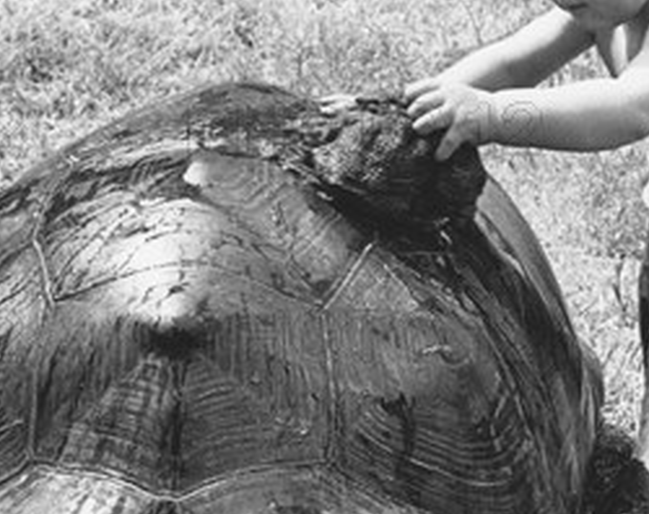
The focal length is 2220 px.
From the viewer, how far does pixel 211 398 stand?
11.7 ft

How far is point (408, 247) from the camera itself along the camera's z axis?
3963mm

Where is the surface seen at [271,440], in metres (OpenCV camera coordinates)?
(-0.08, 0.29, 3.55)

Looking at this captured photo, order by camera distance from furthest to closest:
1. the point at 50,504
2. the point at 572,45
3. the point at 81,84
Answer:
1. the point at 81,84
2. the point at 572,45
3. the point at 50,504

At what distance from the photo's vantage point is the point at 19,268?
3.89 metres

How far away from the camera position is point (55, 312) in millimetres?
3721

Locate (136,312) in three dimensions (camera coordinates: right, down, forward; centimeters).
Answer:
(-31, 9, 363)

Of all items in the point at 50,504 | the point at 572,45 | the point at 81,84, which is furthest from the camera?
the point at 81,84

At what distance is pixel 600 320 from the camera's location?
5.50 meters

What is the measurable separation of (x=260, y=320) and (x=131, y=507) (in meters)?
0.40

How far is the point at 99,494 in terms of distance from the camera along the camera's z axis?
347cm

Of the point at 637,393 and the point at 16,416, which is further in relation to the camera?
the point at 637,393

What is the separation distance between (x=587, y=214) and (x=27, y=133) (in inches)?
64.7

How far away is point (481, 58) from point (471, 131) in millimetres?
617

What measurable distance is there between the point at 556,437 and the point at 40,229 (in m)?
1.02

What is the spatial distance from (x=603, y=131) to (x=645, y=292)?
888mm

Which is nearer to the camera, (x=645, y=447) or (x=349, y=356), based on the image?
(x=349, y=356)

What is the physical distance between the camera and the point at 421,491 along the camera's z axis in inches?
144

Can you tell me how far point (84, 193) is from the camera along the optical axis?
3990 millimetres

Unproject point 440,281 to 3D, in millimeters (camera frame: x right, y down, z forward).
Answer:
(205, 44, 3940)

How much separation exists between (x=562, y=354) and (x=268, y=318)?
2.88 feet

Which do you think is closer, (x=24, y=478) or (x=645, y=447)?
(x=24, y=478)

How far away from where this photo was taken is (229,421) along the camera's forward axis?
3548 mm
